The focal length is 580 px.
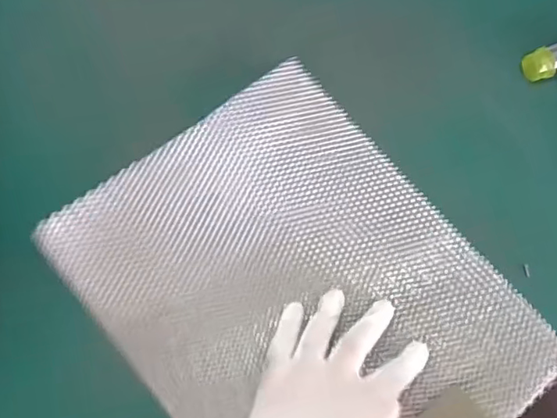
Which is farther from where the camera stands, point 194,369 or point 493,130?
point 493,130

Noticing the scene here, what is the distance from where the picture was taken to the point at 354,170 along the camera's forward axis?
473 millimetres

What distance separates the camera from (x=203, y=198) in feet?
1.528

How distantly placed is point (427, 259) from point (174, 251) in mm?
195

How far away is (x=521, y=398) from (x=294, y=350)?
0.166 m

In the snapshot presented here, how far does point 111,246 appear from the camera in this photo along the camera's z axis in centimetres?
44.1

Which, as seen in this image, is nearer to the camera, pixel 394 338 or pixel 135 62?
pixel 394 338

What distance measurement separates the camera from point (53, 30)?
53.8 centimetres

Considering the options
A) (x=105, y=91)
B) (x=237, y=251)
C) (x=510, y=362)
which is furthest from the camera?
(x=105, y=91)

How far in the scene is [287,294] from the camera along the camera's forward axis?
44.3cm

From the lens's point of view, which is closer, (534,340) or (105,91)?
(534,340)

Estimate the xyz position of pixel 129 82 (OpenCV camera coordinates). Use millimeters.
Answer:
(-137, -116, 552)

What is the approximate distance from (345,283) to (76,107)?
29.0 centimetres

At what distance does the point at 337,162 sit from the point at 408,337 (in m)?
0.152

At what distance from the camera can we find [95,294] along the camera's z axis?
0.427m

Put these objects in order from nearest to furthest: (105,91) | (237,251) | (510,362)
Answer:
(510,362)
(237,251)
(105,91)

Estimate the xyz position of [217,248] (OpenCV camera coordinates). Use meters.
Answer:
(-0.046, 0.031, 0.454)

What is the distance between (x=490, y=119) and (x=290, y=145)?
0.577 feet

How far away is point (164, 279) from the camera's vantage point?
44.1 centimetres

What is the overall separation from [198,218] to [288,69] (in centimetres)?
15.1

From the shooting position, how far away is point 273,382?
0.389 metres

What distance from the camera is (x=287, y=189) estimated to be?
470 mm

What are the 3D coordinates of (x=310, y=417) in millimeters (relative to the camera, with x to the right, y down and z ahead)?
(21, 136, 372)
